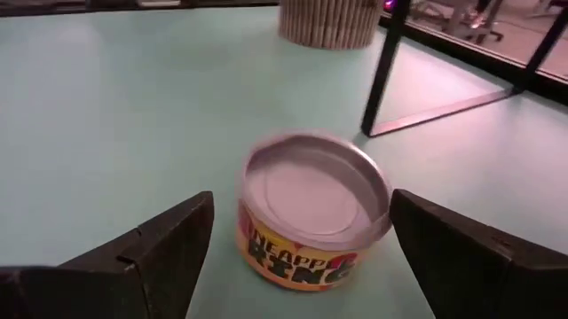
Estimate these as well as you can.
### What is the separation between the fingertips and the short silver-topped yellow-sided can in inches?
0.3 in

